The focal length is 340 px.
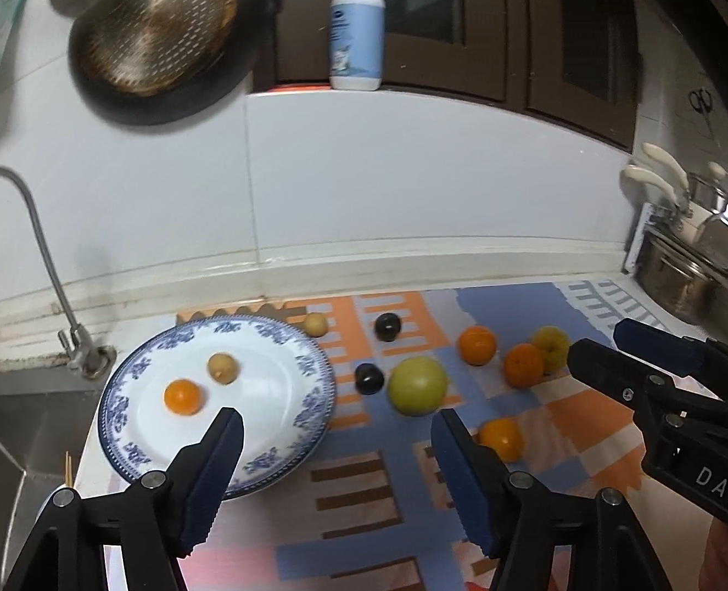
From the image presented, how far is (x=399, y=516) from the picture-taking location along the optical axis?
187 millimetres

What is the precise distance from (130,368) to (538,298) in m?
0.512

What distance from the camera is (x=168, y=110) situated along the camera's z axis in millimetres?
258

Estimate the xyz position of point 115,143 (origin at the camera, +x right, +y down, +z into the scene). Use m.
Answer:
(-0.263, -0.175, 0.267)

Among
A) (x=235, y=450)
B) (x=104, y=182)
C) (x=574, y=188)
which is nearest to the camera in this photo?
(x=235, y=450)

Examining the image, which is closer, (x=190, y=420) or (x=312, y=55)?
(x=190, y=420)

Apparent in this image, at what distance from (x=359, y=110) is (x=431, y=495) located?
1.208ft

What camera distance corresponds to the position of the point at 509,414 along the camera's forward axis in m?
0.266

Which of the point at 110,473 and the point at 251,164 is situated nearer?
the point at 110,473

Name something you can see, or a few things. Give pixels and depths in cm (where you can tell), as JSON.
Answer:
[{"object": "yellow apple", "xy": [553, 347], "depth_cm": 29.2}, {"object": "tan fruit", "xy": [222, 367], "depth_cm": 26.2}, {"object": "green apple", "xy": [418, 385], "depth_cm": 24.9}, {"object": "patterned mat", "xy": [369, 552], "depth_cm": 16.4}, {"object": "utensil rack", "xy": [698, 262]}, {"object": "blue-rimmed white plate", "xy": [286, 393], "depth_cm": 27.1}]

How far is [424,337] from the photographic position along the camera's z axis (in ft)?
1.163

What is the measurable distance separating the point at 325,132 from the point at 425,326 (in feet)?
0.788

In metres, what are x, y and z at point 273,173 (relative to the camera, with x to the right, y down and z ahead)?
(-0.097, -0.136, 0.345)

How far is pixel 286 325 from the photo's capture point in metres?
0.340

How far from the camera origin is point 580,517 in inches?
2.24

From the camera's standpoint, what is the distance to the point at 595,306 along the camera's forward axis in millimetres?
439

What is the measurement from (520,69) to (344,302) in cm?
45.5

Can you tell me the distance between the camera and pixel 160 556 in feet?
0.134
